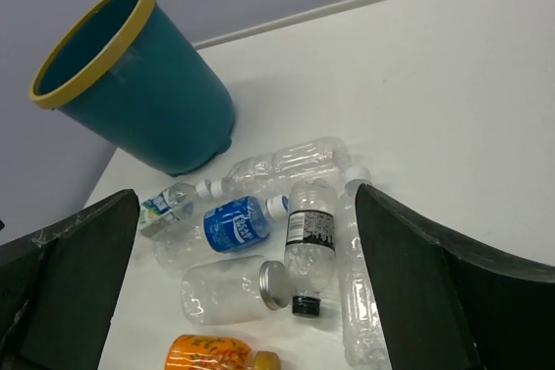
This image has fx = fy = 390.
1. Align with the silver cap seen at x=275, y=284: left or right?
right
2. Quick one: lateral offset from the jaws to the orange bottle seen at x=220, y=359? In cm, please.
3.6 cm to the left
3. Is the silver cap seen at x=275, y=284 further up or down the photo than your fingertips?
down
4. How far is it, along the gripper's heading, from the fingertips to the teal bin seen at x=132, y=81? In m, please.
roughly 0.328 m
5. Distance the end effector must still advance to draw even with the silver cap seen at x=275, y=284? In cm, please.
roughly 7.3 cm
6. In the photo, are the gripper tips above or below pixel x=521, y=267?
above
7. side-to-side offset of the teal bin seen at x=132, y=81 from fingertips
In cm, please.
17.0 cm to the left
